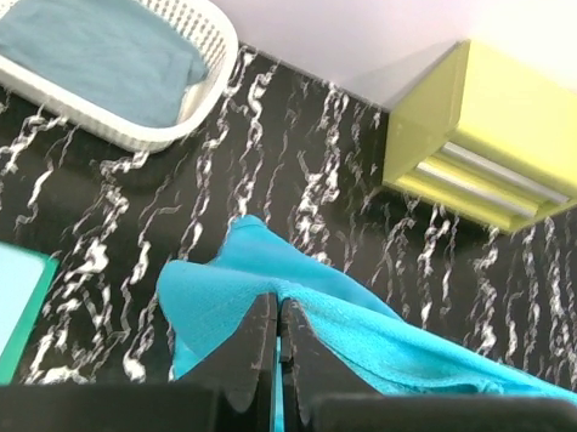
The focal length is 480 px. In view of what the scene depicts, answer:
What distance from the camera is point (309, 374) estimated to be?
0.08 meters

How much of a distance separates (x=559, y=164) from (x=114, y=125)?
0.60 m

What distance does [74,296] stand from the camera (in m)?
0.54

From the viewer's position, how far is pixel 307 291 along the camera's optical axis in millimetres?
155

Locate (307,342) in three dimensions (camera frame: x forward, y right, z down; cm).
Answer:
(10.1, 0.4, 2.7)

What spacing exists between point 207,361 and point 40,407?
0.06 meters

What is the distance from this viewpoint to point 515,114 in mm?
672

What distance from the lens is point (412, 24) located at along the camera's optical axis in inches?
27.29

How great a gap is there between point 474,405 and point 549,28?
76.1cm

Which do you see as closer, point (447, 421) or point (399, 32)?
point (447, 421)

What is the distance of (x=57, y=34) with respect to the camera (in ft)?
2.04

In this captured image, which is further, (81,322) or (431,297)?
(431,297)

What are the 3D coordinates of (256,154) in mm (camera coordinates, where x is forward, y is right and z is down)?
(710, -47, -90)

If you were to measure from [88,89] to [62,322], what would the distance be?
11.55 inches

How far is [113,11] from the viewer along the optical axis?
2.176ft

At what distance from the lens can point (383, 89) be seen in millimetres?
814

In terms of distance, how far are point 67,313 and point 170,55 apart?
1.183 ft

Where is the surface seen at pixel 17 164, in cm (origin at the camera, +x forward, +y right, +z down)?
(57.0, -32.6, -6.2)

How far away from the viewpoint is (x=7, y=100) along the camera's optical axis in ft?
1.95

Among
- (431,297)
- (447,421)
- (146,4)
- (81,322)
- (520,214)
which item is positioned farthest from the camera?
(520,214)

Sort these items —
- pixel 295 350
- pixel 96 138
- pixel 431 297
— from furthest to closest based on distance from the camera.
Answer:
pixel 431 297 > pixel 96 138 > pixel 295 350

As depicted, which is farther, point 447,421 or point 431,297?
point 431,297

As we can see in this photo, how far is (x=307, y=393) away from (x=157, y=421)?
45mm
